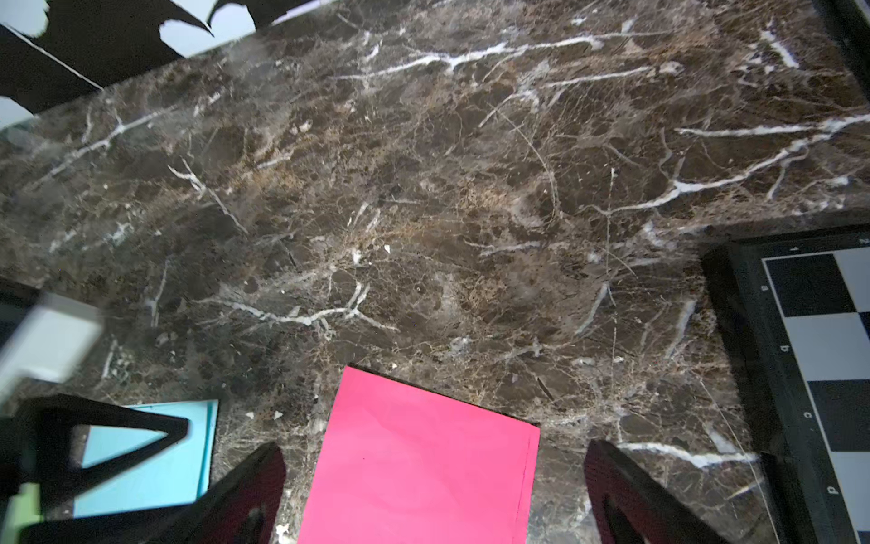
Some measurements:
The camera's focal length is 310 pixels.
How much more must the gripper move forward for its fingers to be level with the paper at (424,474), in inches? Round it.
3
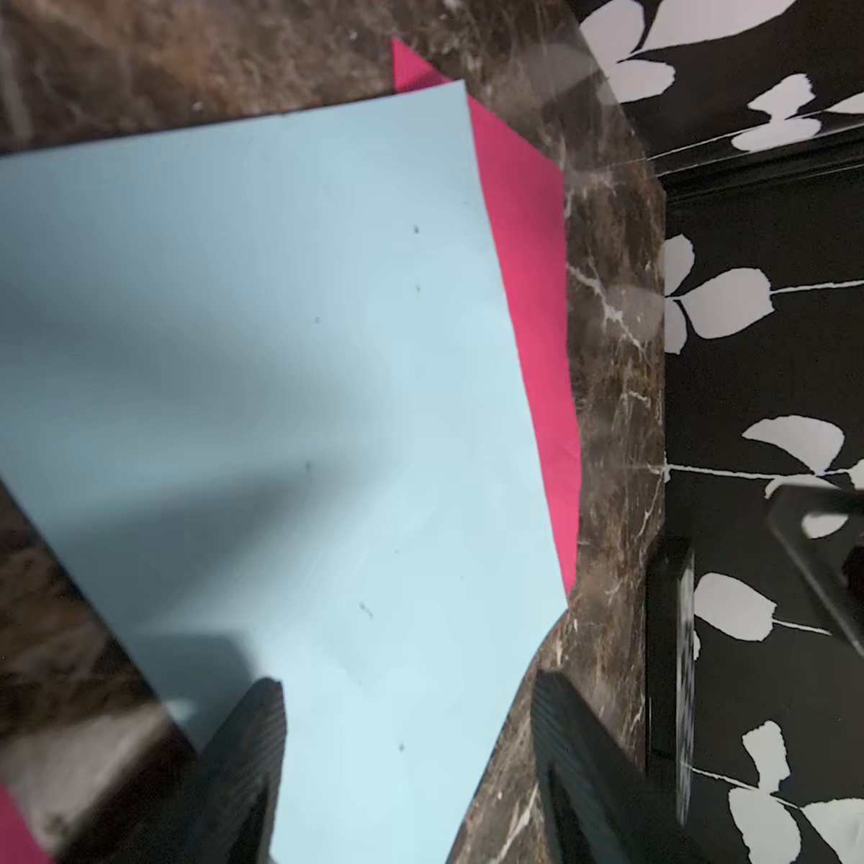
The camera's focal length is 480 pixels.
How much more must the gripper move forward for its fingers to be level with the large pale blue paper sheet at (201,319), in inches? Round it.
1
